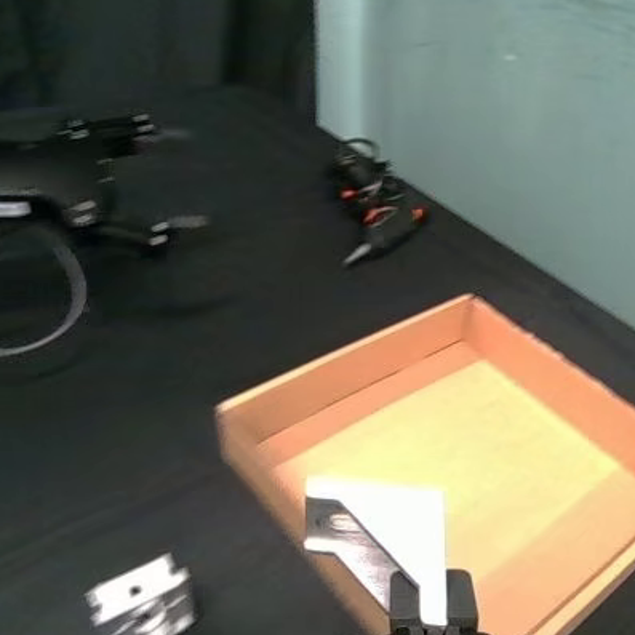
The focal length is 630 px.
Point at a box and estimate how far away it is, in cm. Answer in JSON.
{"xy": [567, 483], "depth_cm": 38.1}
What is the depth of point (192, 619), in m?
0.295
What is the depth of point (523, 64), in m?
0.833
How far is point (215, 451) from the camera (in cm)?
37.3
